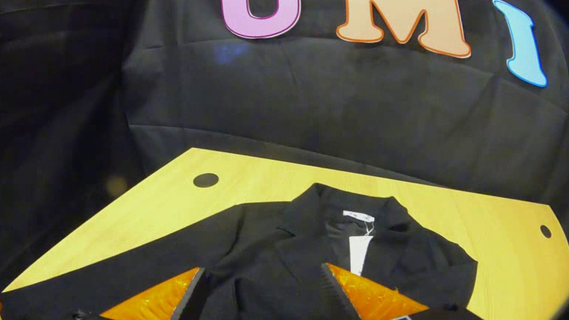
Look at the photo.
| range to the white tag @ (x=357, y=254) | 31.2 cm. |
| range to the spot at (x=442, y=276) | 24.4 cm. |
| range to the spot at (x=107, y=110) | 73.1 cm. |
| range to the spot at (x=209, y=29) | 65.9 cm. |
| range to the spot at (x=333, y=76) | 61.3 cm. |
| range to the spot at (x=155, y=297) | 8.8 cm. |
